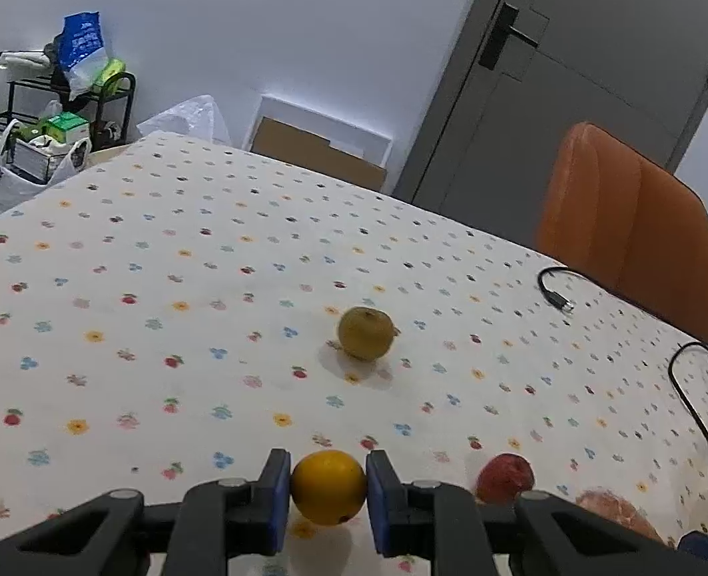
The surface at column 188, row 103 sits 1426 mm from the camera.
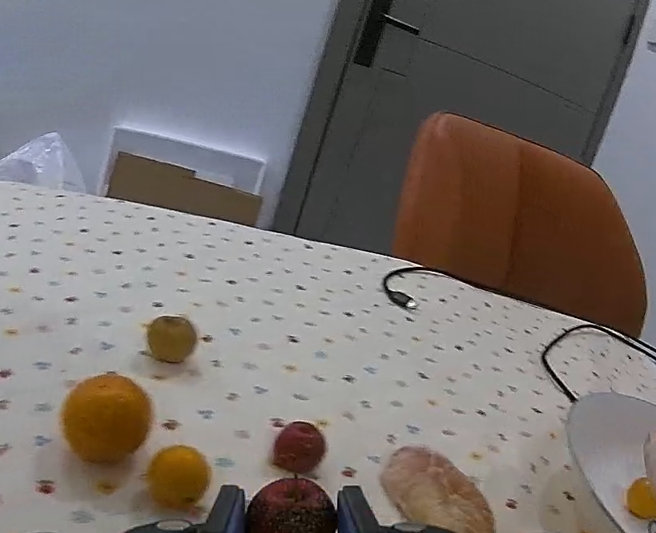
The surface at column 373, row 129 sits 1719 mm from the camera.
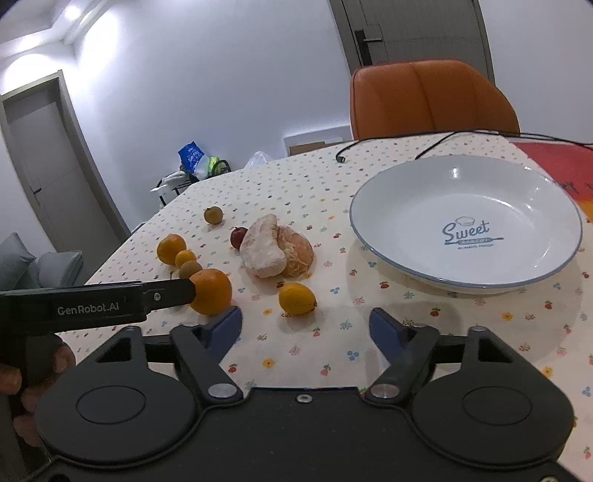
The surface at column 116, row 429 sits 35 mm from the camera.
